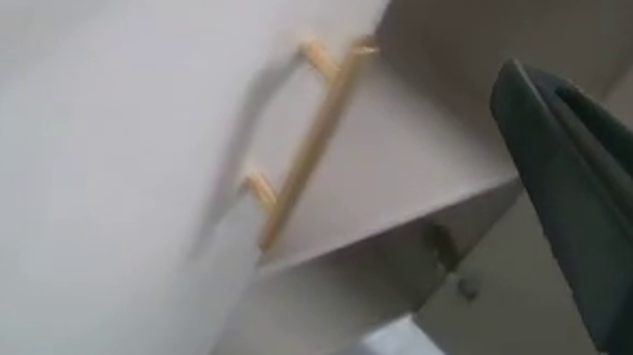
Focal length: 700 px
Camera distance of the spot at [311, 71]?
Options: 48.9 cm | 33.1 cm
33.1 cm

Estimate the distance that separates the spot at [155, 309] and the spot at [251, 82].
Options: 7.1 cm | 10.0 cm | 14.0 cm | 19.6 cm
19.6 cm

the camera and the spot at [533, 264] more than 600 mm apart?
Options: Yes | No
Yes

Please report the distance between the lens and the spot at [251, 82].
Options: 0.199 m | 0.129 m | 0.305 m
0.305 m

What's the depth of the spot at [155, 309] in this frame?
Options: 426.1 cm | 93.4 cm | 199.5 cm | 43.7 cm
43.7 cm

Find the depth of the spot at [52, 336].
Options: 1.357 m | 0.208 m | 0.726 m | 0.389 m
0.389 m

